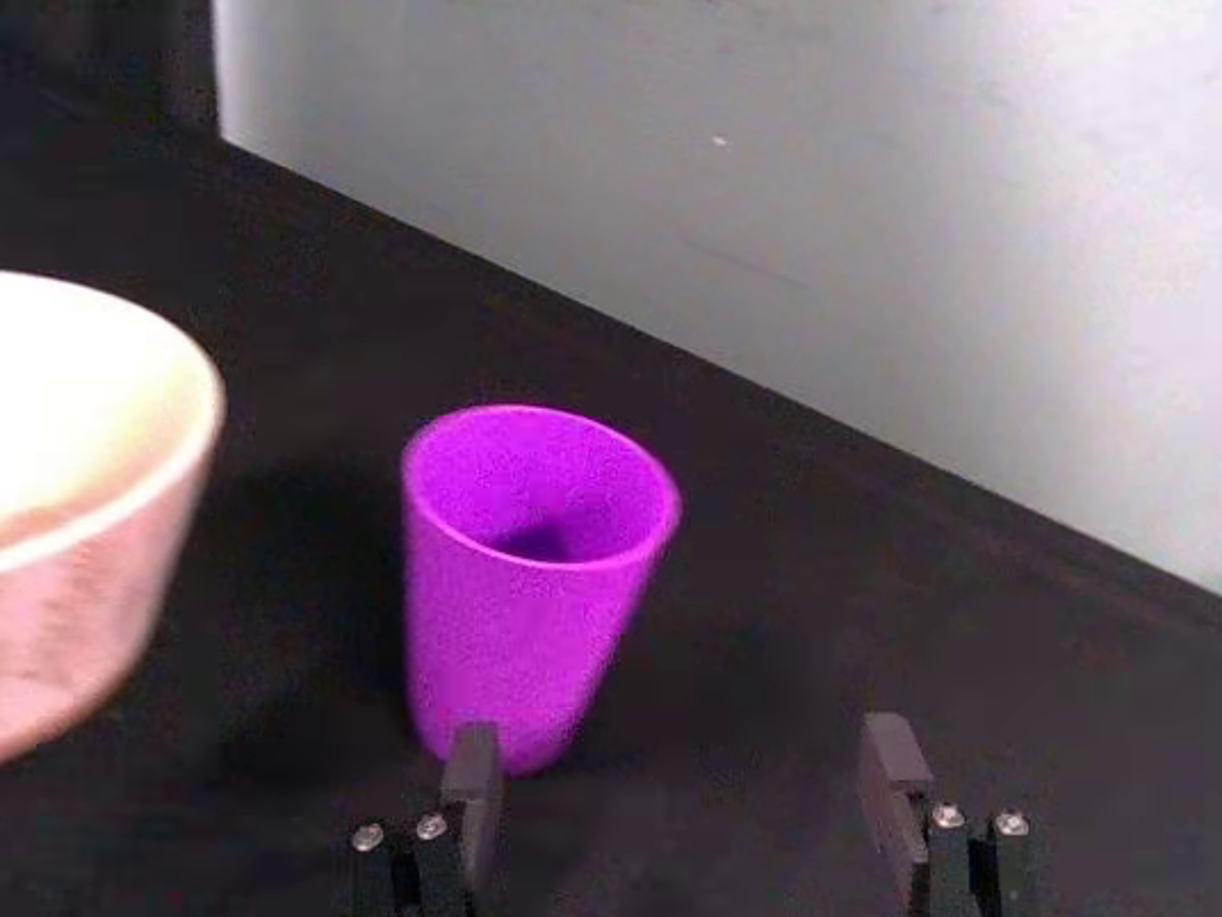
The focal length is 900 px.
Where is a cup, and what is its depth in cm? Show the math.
Location: (541, 518)
Opposite edges: (420, 737), (576, 417)
Apparent size = √((576 − 420)² + (737 − 417)²) = 356 px
True size ≈ 9.5 cm
Depth = focal length × true size / apparent size = 900 × 9.5 / 356 = 24.0 cm
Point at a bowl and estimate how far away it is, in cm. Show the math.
Location: (55, 414)
Opposite edges: (56, 281), (56, 735)
Apparent size = 735 − 281 = 454 px
True size ≈ 12.3 cm
Depth = focal length × true size / apparent size = 900 × 12.3 / 454 = 24.4 cm
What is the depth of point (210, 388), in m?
0.230
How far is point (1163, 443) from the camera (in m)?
0.667
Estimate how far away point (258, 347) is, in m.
0.398
